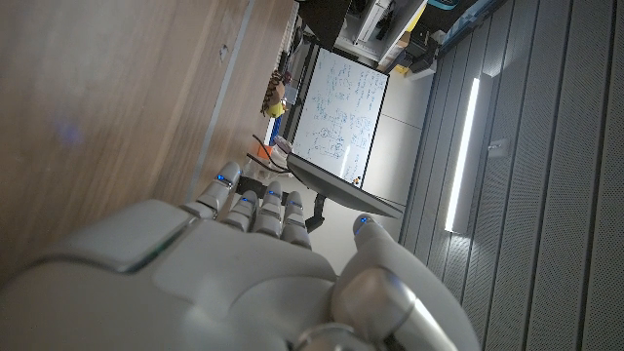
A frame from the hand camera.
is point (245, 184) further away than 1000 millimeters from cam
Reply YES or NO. NO
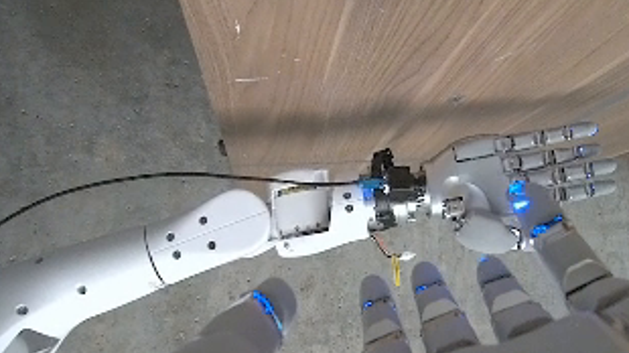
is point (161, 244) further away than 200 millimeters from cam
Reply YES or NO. YES
